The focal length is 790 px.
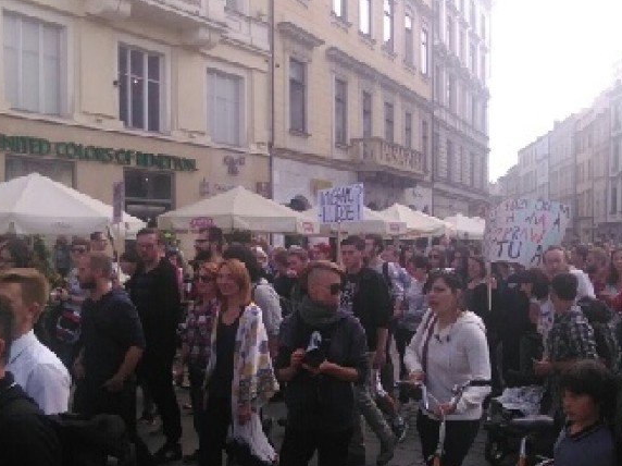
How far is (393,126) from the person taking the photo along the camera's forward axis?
3390cm

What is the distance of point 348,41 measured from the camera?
29.1m

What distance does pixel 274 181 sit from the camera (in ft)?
78.6

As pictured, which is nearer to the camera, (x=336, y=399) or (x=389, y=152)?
(x=336, y=399)

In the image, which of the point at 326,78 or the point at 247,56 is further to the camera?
the point at 326,78

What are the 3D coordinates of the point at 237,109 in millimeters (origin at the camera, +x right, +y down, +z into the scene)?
(-2085, -3497, 22748)

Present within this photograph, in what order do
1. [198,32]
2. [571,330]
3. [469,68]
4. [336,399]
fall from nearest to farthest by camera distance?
[336,399] < [571,330] < [198,32] < [469,68]

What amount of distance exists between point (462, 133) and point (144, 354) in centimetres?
4174

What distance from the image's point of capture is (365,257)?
895 cm

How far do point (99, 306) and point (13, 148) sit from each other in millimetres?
11460

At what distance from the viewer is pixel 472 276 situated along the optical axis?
9538 mm

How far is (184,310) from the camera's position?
393 inches

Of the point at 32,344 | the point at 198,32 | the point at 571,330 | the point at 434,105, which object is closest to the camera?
the point at 32,344

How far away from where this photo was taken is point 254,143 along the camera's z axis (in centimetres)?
2309

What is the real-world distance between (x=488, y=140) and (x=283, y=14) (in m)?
32.8

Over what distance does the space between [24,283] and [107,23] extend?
15596 millimetres

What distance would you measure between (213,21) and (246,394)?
54.1 feet

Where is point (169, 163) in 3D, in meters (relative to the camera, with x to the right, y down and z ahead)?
(-3.50, -1.69, 19.67)

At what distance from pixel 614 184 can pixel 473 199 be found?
27320mm

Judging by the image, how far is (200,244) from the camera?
27.8ft

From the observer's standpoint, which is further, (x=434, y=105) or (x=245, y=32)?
(x=434, y=105)

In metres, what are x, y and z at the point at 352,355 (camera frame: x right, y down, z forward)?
(0.25, 0.72, 4.62)

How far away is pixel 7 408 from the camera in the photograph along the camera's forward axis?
2165 millimetres
